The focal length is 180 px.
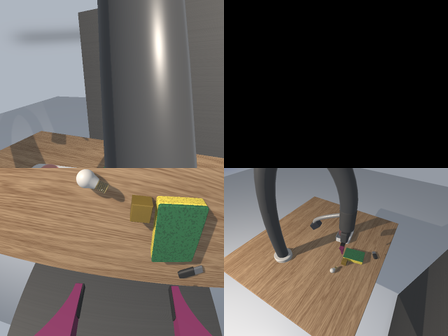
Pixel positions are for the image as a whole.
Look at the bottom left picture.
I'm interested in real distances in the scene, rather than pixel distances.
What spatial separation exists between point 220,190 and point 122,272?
22.8 centimetres

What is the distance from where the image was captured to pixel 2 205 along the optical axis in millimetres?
256

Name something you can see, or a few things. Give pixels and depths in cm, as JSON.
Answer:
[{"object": "bulb", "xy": [91, 181], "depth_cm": 19.6}, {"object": "plug", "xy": [190, 271], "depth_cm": 31.6}, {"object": "cube", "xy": [141, 209], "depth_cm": 21.1}, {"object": "sponge", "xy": [177, 228], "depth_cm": 22.6}]

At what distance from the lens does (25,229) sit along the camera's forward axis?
289mm

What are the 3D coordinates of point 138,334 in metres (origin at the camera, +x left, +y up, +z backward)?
(-0.094, -0.316, -0.630)

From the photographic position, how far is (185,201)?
0.209 meters

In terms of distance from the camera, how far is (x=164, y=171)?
0.646 feet

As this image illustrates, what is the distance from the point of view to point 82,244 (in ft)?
0.987

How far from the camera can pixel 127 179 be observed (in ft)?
0.691

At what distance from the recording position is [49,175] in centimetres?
21.5

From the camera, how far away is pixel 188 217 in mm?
210

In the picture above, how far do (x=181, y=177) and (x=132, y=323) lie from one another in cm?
59.4

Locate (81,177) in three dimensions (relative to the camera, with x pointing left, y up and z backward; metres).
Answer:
(0.037, 0.085, -0.192)
